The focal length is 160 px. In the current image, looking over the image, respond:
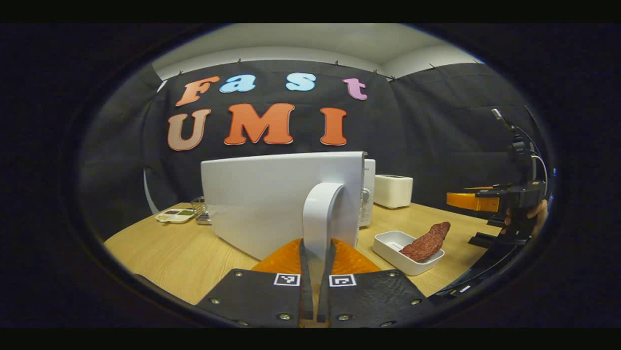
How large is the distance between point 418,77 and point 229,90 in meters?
1.439

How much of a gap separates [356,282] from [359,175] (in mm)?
89

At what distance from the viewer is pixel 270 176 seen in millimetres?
163

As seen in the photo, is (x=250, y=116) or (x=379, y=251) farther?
(x=250, y=116)

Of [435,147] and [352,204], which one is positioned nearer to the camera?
[352,204]

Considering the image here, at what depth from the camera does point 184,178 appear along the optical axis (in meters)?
0.749

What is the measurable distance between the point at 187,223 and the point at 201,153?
0.507m

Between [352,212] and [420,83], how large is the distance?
1.432 metres

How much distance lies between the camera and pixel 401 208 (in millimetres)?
557

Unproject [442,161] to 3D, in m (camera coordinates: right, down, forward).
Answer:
(0.794, -0.098, 0.715)

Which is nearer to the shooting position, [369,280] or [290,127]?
[369,280]

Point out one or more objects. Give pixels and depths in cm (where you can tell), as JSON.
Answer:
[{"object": "white tray", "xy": [391, 245]}, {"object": "microwave", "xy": [271, 195], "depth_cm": 16.5}, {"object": "counter", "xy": [182, 251]}]

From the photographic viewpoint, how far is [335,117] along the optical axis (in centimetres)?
90.4

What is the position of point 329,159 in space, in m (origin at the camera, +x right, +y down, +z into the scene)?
(0.016, -0.015, 0.133)

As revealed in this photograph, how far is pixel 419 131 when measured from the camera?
2.698ft

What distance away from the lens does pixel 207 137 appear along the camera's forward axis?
0.751 metres

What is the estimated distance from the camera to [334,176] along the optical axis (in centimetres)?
13.2

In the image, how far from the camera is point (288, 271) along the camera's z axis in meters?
0.081
